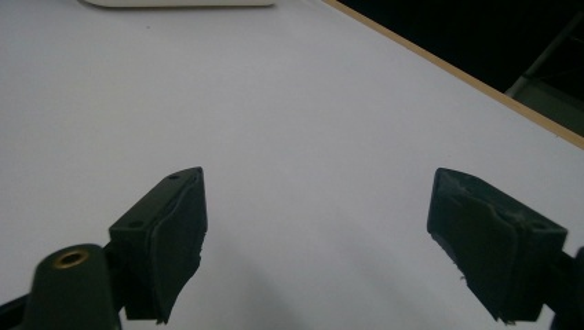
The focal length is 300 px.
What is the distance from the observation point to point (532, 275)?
64mm

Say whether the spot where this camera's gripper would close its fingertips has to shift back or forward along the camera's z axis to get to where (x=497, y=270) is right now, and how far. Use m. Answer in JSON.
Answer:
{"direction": "back", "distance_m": 0.044}

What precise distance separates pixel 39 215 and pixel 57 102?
0.09m

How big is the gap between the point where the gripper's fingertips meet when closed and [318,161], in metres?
0.10

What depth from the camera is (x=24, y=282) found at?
11.1 centimetres

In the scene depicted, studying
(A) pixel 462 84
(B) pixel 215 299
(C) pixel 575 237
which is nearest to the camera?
(B) pixel 215 299

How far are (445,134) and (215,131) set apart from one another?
203 mm

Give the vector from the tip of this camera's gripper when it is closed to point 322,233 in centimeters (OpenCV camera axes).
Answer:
(0.9, 3.1, 5.3)

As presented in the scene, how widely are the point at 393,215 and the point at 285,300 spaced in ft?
0.29

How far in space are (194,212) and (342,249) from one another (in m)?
0.10

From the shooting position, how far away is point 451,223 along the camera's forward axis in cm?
8.4

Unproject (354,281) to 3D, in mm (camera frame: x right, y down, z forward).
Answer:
(32, 58, 150)

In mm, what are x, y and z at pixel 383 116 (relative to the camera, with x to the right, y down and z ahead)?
(83, -44, 268)

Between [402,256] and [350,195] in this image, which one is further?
[350,195]

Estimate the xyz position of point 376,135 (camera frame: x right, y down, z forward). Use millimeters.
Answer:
(70, -24, 245)

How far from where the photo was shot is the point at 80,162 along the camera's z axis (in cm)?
16.2

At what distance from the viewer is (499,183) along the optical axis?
9.29 inches

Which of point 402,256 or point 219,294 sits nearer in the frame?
point 219,294

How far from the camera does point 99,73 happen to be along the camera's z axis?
220 millimetres

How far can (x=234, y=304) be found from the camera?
129 millimetres

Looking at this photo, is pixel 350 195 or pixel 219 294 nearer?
pixel 219 294

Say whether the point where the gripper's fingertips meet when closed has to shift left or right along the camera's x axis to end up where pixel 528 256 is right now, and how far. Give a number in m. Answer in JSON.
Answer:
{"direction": "right", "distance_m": 0.041}

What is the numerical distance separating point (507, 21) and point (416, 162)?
1.46 meters

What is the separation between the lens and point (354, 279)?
150 mm

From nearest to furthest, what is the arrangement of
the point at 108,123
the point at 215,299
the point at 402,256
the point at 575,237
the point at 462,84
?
the point at 215,299, the point at 402,256, the point at 108,123, the point at 575,237, the point at 462,84

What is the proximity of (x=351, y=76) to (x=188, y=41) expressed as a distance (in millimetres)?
165

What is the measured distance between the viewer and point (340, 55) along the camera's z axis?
339 millimetres
